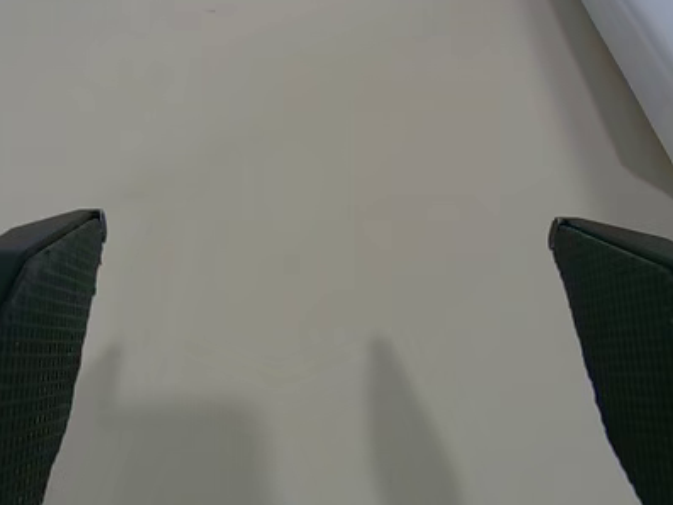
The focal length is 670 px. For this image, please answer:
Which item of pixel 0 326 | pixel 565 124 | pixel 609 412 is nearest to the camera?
pixel 0 326

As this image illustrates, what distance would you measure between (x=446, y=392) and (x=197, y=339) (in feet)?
0.214

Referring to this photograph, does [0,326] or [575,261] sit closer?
[0,326]

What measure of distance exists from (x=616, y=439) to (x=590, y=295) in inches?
0.76

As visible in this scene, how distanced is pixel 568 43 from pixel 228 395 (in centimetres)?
17.5

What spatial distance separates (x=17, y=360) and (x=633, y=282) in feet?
0.235

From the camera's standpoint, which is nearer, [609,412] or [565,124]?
[609,412]

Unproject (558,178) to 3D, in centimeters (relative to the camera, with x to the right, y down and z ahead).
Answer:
(6.6, -2.2, 20.3)

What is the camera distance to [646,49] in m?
0.198

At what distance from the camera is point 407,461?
6.02 inches

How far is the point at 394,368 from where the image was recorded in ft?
0.551

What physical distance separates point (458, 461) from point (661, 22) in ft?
0.456

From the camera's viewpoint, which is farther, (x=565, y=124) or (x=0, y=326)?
(x=565, y=124)

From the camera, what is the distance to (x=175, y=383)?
0.170m

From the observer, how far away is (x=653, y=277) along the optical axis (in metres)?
0.080

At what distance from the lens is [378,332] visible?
17.5 cm

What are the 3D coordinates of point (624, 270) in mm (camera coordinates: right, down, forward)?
(36, 2, 87)

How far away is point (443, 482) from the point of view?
14.9 centimetres

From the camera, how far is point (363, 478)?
0.499ft

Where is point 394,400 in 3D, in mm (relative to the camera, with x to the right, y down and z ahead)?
(13, 35, 163)

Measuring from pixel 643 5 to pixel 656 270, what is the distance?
0.155 metres

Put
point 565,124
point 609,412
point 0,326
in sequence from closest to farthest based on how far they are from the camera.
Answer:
point 0,326 < point 609,412 < point 565,124

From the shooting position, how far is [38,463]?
0.248ft
